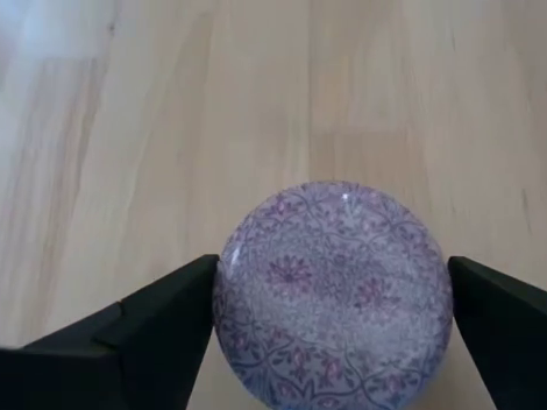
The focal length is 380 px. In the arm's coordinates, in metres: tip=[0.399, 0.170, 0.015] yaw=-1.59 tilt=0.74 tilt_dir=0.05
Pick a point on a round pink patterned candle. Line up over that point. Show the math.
Round pink patterned candle: pixel (333, 291)
Spot straight below the gripper: (338, 270)
Error right in the picture: about -0.002 m
Error up in the picture: about -0.008 m
Picture right, in the arm's axes = (cos(yaw), sin(yaw)) = (cos(-1.59), sin(-1.59)) = (-0.019, -1.000)
Picture up, in the arm's axes = (-sin(yaw), cos(yaw)) = (1.000, -0.019)
Move = error right * picture right + error up * picture up = -0.002 * (-0.019, -1.000) + (-0.008) * (1.000, -0.019) = (-0.008, 0.002) m
New position = tip + move = (0.399, 0.170) + (-0.008, 0.002) = (0.391, 0.172) m
Distance to move = sqrt((-0.008)^2 + 0.002^2) = 0.008 m
Lined up already (within 0.02 m)? 0.008 < 0.02, so yes
